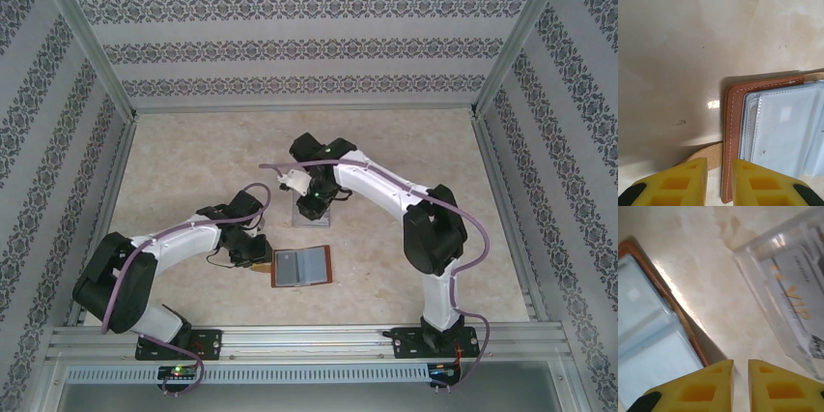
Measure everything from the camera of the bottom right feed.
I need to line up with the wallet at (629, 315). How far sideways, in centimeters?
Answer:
left: 9.8
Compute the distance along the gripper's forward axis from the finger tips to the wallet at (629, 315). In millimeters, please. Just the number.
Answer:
87
